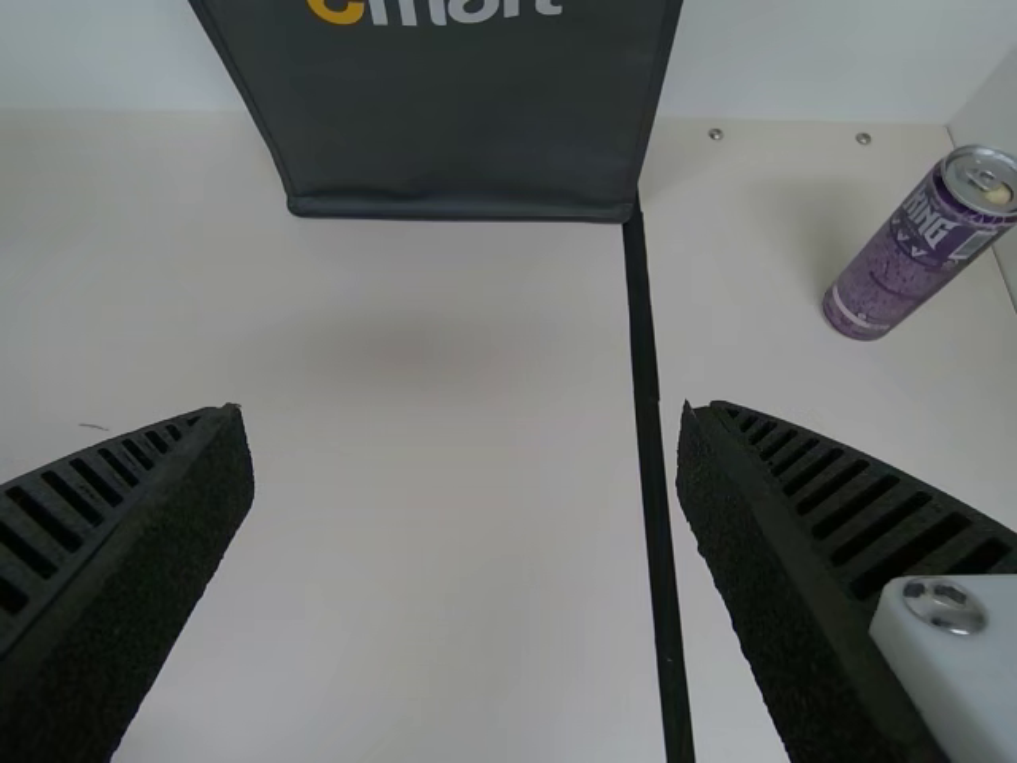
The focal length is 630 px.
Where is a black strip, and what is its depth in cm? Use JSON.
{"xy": [649, 415], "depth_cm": 46.4}
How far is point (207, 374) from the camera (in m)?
0.474
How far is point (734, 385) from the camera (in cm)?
47.6
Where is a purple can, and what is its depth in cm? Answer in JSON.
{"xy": [914, 253], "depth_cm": 39.9}
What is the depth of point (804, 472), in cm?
8.9
